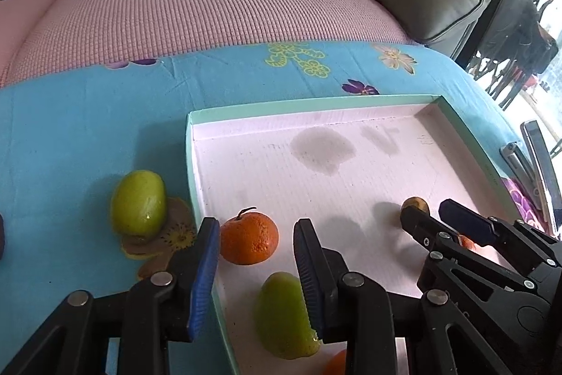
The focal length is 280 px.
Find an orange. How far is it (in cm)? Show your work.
Pixel: (249, 238)
Opposite edges: (232, 217), (263, 261)
Span in the image = sqrt((263 - 232)**2 + (261 - 217)**2) = 54 px
True span ~ 3.1 cm
Depth = focal length * true span / span in the image = 280 * 3.1 / 54 = 16.1 cm
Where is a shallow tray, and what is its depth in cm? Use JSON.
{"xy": [203, 117], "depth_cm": 21.5}
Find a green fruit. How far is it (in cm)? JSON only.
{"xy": [137, 203], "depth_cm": 16.2}
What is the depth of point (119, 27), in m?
0.336
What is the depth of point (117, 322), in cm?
6.1
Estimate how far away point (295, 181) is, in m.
0.217
